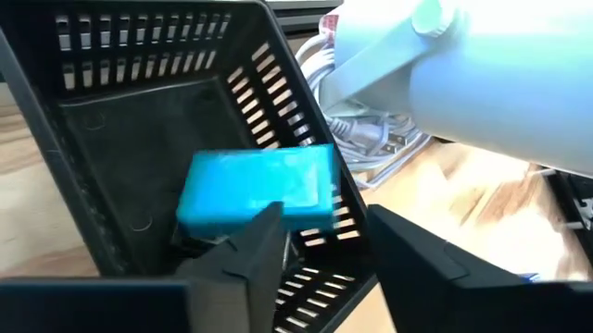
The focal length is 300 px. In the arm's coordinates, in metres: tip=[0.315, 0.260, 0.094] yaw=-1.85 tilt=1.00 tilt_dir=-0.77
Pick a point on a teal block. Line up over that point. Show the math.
Teal block: pixel (254, 184)
Going straight down, the gripper lands at: (306, 228)
Offset right in the image ≈ -0.017 m
Offset up in the image ≈ 0.020 m
Image right, in the arm's axes = (cos(yaw), sin(yaw)) = (cos(-1.85), sin(-1.85)) = (-0.276, -0.961)
Image up, in the arm's axes = (-sin(yaw), cos(yaw)) = (0.961, -0.276)
Move = offset right × image right + offset up × image up = -0.017 × (-0.276, -0.961) + 0.020 × (0.961, -0.276) = (0.024, 0.011) m
Goal = tip + move = (0.315, 0.260) + (0.024, 0.011) = (0.339, 0.271) m
Length of the move = √(0.024² + 0.011²) = 0.026 m
Lined up to begin with (within 0.02 m)? 0.026 ≥ 0.02, so no
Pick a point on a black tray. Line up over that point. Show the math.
Black tray: pixel (111, 139)
Going straight down, the gripper lands at: (306, 228)
Offset right in the image ≈ -0.073 m
Offset up in the image ≈ 0.044 m
Image right, in the arm's axes = (cos(yaw), sin(yaw)) = (cos(-1.85), sin(-1.85)) = (-0.276, -0.961)
Image up, in the arm's axes = (-sin(yaw), cos(yaw)) = (0.961, -0.276)
Move = offset right × image right + offset up × image up = -0.073 × (-0.276, -0.961) + 0.044 × (0.961, -0.276) = (0.062, 0.058) m
Goal = tip + move = (0.315, 0.260) + (0.062, 0.058) = (0.377, 0.318) m
Length of the move = √(0.062² + 0.058²) = 0.085 m
Lined up to begin with (within 0.02 m)? 0.085 ≥ 0.02, so no
